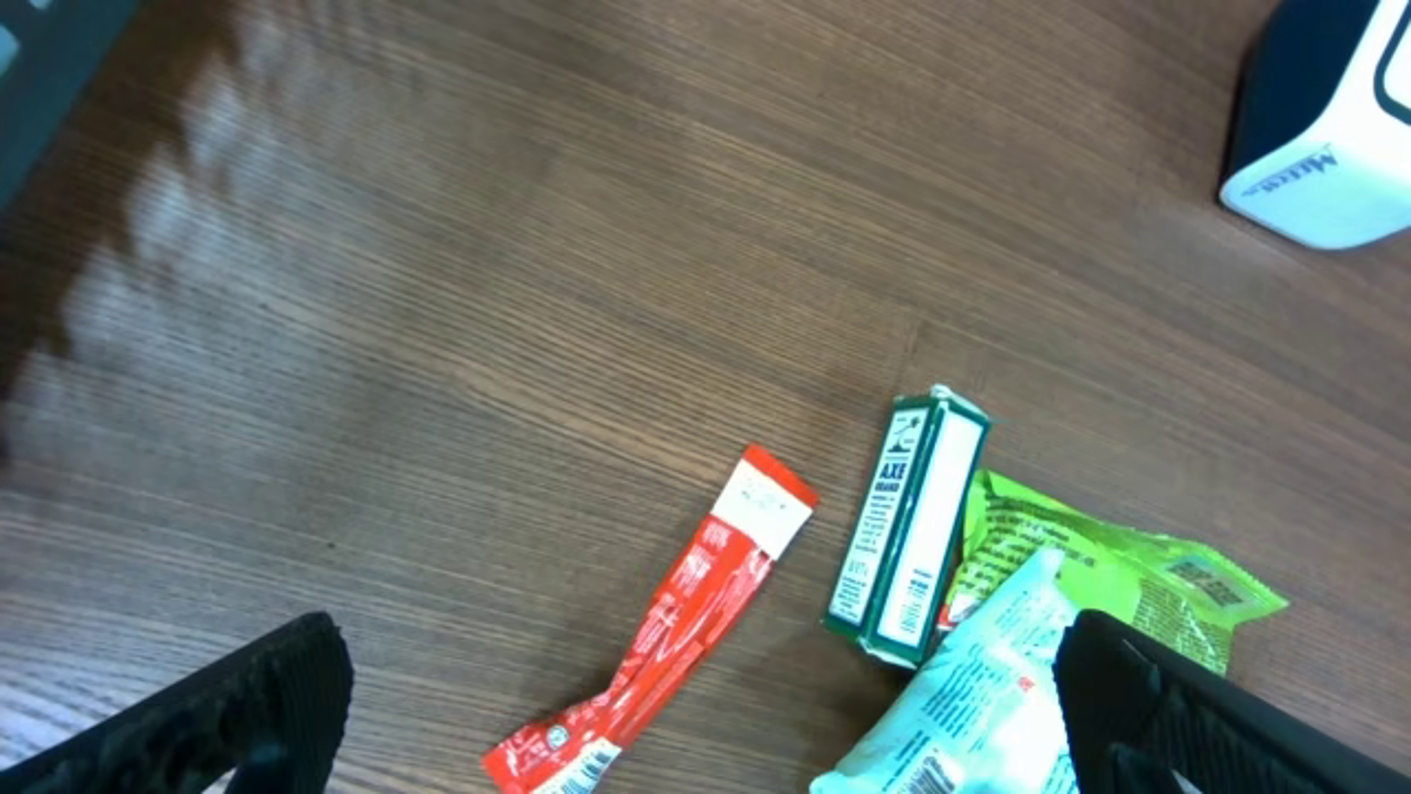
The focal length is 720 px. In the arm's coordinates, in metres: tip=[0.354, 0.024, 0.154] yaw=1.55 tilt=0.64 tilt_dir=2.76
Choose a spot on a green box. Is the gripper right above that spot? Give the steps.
Green box: pixel (905, 550)
Going straight down, the gripper lands at: (582, 554)
Offset right in the image ≈ 0.109 m
Offset up in the image ≈ 0.004 m
Image right, in the arm's axes = (cos(yaw), sin(yaw)) = (cos(1.55), sin(1.55)) = (0.021, 1.000)
Image up, in the arm's axes = (-sin(yaw), cos(yaw)) = (-1.000, 0.021)
Move = offset right × image right + offset up × image up = 0.109 × (0.021, 1.000) + 0.004 × (-1.000, 0.021) = (-0.002, 0.109) m
Goal = tip + move = (0.354, 0.024) + (-0.002, 0.109) = (0.352, 0.133) m
Distance to move = √((-0.002)² + 0.109²) = 0.109 m
Lined up (within 0.02 m)? 0.109 ≥ 0.02, so no
